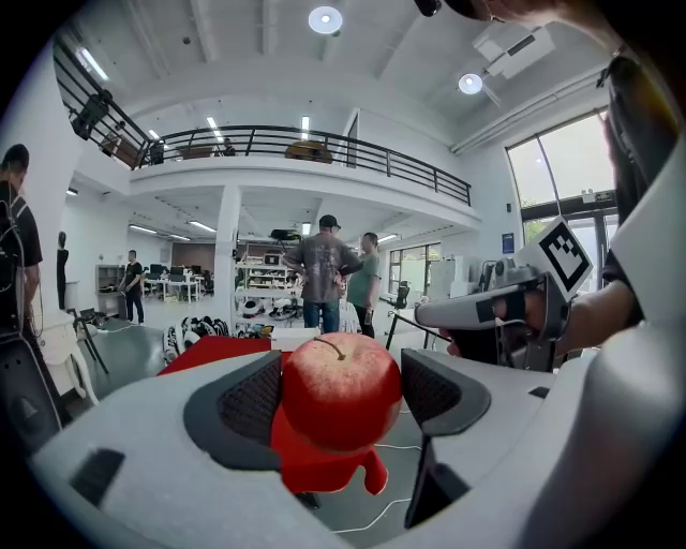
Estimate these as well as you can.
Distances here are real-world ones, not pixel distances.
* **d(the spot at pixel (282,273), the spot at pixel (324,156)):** 546 cm
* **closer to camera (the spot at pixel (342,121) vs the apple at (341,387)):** the apple at (341,387)
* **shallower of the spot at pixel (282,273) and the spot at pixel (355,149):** the spot at pixel (355,149)
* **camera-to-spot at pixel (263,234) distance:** 573 cm
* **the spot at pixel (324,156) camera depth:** 255 cm
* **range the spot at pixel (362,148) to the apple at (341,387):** 377 cm
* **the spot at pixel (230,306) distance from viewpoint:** 211 cm
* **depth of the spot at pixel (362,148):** 280 cm
